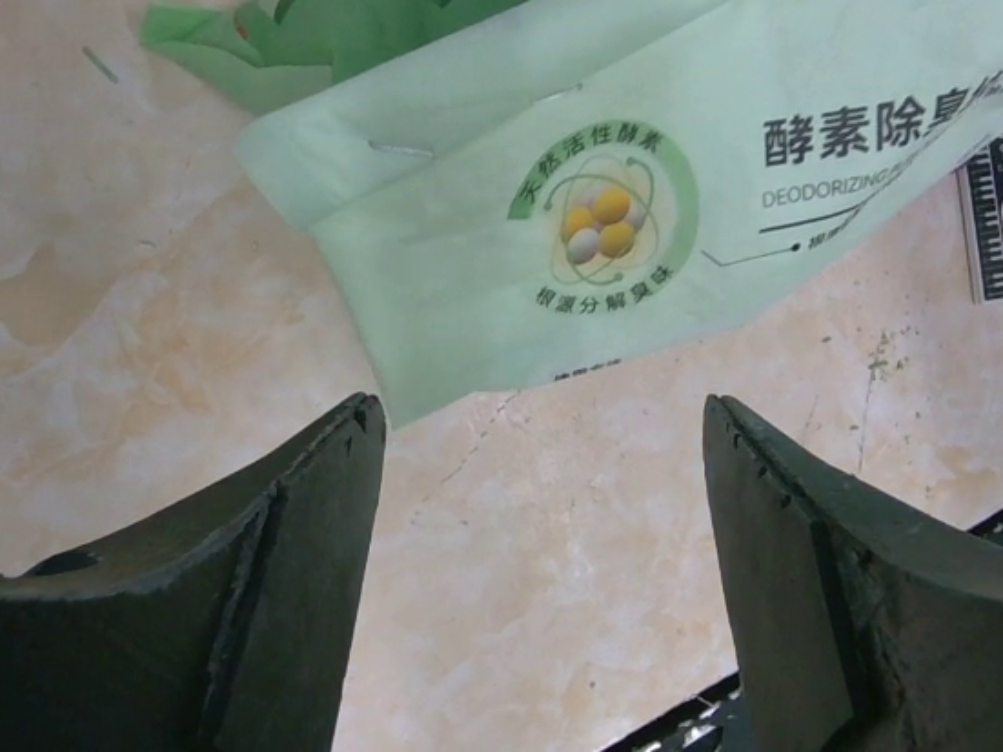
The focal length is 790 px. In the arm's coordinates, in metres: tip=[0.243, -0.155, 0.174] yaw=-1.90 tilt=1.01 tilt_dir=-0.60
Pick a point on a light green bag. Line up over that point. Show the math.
Light green bag: at (579, 179)
Spot straight below the gripper: (370, 399)
Error right in the picture ~ 0.013 m
Error up in the picture ~ 0.050 m
Picture right, in the arm's axes = (cos(yaw), sin(yaw)) = (cos(-1.90), sin(-1.90)) = (-0.323, -0.946)
Picture up, in the arm's axes = (-sin(yaw), cos(yaw)) = (0.946, -0.323)
Move = error right * picture right + error up * picture up = 0.013 * (-0.323, -0.946) + 0.050 * (0.946, -0.323) = (0.043, -0.028) m
New position = tip + move = (0.243, -0.155) + (0.043, -0.028) = (0.286, -0.183) m
Length of the move = sqrt(0.043**2 + (-0.028)**2) = 0.051 m
Lined up before the move (within 0.02 m)? 0.051 >= 0.02, so no
